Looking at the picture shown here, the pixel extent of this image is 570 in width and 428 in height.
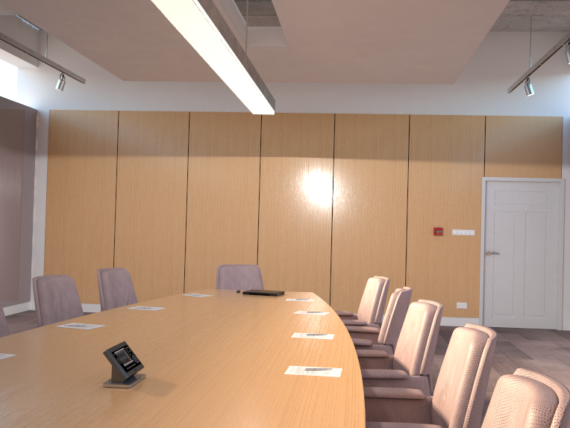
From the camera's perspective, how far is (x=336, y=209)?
9.66 m

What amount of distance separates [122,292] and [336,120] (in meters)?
4.83

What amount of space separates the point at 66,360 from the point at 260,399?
3.44ft

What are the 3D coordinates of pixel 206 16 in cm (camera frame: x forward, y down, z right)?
(337, -100, -40)

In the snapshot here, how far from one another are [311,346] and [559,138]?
23.8 feet

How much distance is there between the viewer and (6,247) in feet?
30.9

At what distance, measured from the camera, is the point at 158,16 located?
18.4ft

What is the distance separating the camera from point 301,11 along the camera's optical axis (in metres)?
5.34

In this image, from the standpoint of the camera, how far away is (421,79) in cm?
758

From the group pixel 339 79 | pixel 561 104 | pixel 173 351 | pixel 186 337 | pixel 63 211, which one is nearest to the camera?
pixel 173 351

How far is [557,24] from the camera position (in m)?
9.05

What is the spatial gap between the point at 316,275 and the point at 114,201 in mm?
3232

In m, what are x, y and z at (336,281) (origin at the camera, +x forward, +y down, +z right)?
(9.63, 0.98, 0.75)

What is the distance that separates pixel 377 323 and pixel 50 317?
2.50 meters

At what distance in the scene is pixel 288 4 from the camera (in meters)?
5.19

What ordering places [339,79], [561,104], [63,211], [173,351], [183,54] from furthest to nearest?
1. [63,211]
2. [561,104]
3. [339,79]
4. [183,54]
5. [173,351]

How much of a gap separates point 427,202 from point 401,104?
1.47 meters

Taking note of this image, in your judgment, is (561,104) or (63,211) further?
(63,211)

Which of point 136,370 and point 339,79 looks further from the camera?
point 339,79

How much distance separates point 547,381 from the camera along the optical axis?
1.82m

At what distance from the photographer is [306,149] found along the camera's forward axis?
31.9 ft

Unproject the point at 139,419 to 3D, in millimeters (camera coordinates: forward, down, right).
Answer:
(2063, 636, -451)

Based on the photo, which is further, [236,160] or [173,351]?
[236,160]
